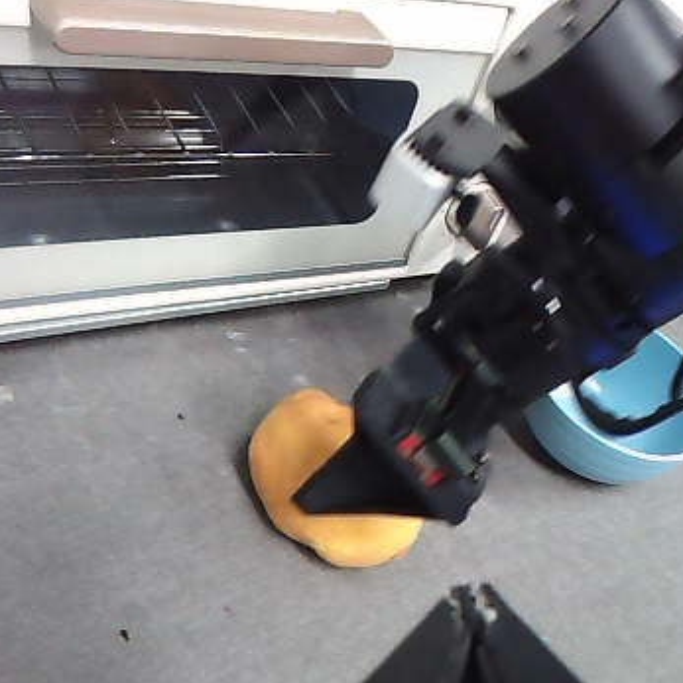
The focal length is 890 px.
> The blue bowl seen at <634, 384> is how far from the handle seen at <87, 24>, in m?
roughly 0.366 meters
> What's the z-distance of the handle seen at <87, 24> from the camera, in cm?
roughly 30.0 centimeters
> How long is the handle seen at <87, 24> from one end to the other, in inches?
roughly 5.3 inches
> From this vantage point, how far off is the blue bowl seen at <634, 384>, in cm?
roughly 56.3 centimeters
